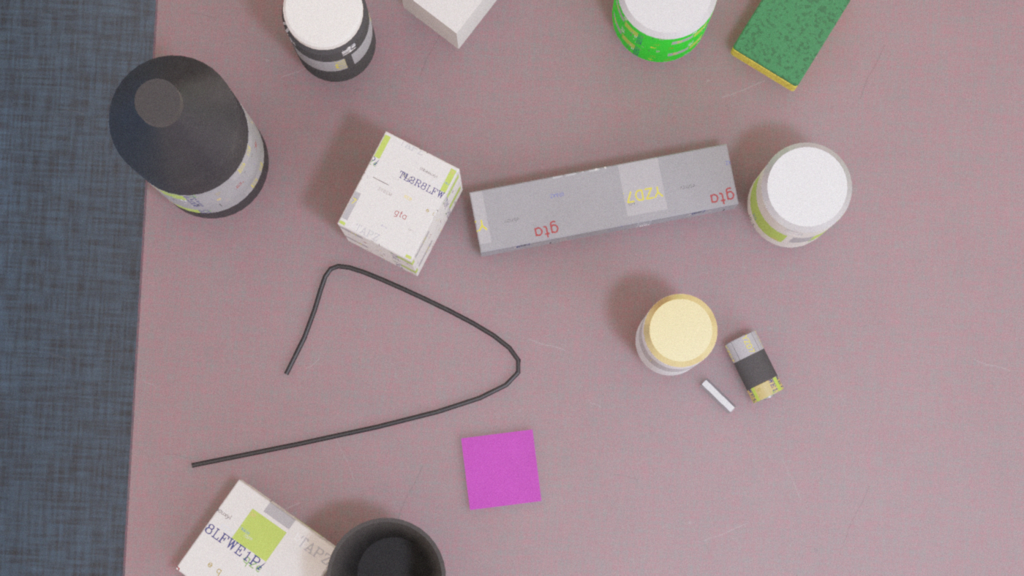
From the tile at x=501, y=469, how far is the can at x=676, y=334?
A: 0.20 meters B: 0.40 meters
A
Give me the depth of the spot at x=725, y=22.
A: 0.43 meters B: 0.72 meters C: 2.01 meters D: 1.20 meters
C
The spot at x=130, y=176 and the battery at x=754, y=367: which is further from the camera?
A: the battery at x=754, y=367 B: the spot at x=130, y=176
B
Which is farther out, the spot at x=25, y=409 or the tile at x=501, y=469?
A: the spot at x=25, y=409 B: the tile at x=501, y=469
A
depth from camera for the can at x=676, y=334
A: 0.97 meters B: 1.86 meters C: 0.50 meters
B
Camera-to-spot at x=322, y=119 range?
A: 3.06 meters B: 2.01 meters C: 1.32 meters
B
Depth of the spot at x=200, y=173 from the viewer?
A: 2.74 meters B: 1.77 meters
B
